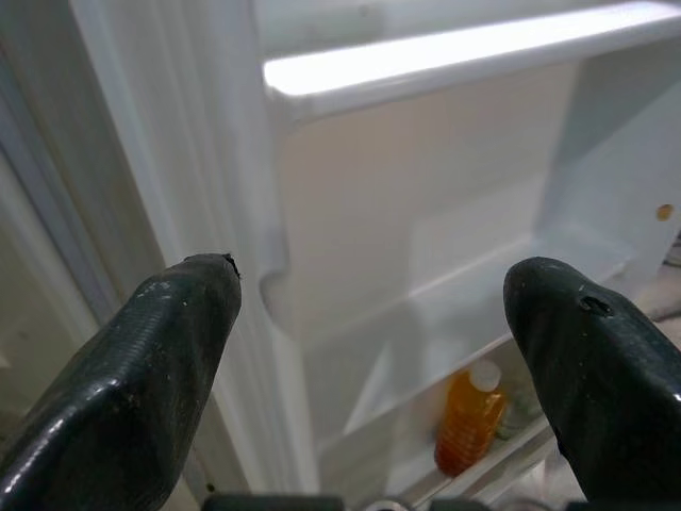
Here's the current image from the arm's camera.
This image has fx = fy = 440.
Quick one: depth of the orange bottle seen at (468, 421)? In cm, please. Reply in plain English. Relative to the camera, the orange bottle seen at (468, 421) sits at a depth of 46.7 cm.
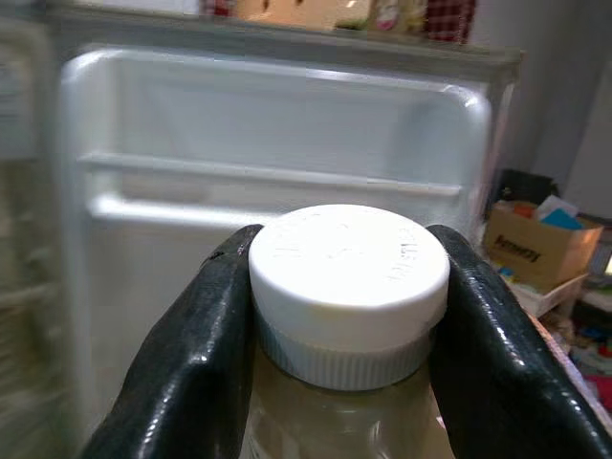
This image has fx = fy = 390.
Quick one: depth of the bottle seen at (343, 334)? In cm, please. Reply in plain English. Relative to the camera, the bottle seen at (343, 334) sits at a depth of 6.0 cm.
